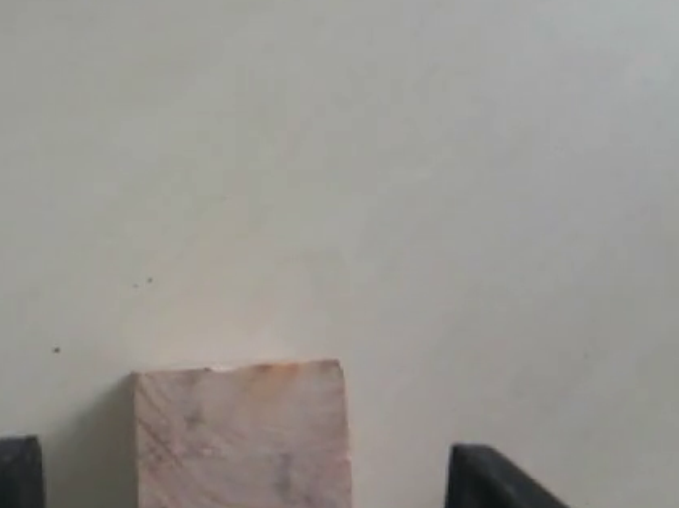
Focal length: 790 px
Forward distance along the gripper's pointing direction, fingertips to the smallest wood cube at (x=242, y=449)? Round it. 2 cm ahead.
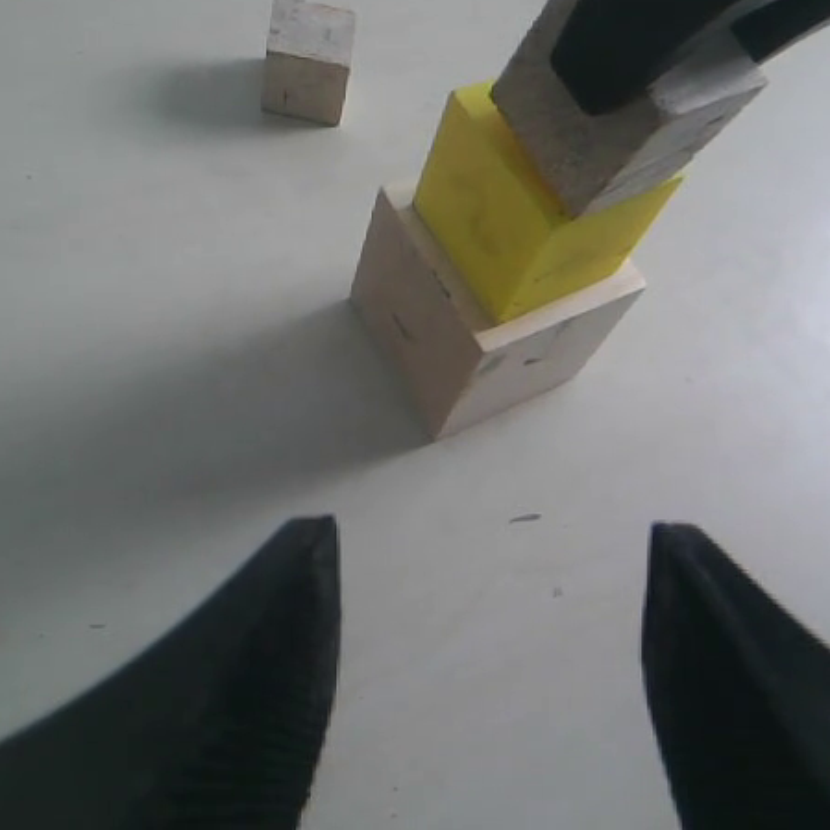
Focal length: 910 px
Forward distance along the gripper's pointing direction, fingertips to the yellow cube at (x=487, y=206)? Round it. 20 cm ahead.
